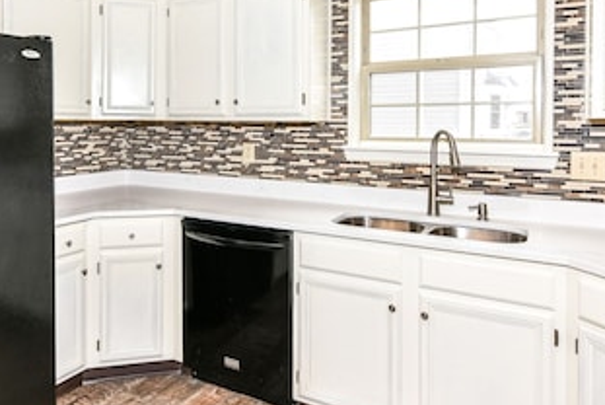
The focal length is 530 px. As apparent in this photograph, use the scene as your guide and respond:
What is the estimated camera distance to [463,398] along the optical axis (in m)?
2.29

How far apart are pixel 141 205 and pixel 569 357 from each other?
2012 millimetres

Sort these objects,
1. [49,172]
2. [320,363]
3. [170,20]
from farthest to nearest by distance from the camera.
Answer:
[170,20], [320,363], [49,172]

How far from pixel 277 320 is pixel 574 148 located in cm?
152

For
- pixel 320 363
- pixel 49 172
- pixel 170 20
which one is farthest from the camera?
pixel 170 20

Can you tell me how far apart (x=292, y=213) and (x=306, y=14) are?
3.38ft

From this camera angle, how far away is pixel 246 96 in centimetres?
292

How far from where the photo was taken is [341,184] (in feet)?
9.88

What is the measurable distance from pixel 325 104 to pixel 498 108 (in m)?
0.85

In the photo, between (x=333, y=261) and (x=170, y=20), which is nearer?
(x=333, y=261)

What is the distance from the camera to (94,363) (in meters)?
2.73

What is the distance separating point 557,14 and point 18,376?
275 centimetres

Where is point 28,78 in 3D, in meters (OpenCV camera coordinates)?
(-1.09, -0.48, 1.93)

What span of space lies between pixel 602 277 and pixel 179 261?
5.93 feet

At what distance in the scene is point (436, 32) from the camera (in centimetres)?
280

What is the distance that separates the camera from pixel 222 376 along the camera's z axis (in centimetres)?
278

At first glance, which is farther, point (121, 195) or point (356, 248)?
point (121, 195)

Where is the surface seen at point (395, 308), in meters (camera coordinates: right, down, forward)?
(0.35, 0.41, 2.35)

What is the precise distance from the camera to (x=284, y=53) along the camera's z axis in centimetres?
279

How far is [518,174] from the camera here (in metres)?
2.65

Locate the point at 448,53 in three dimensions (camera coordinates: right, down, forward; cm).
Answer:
(72, -77, 279)

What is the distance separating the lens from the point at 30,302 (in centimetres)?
208
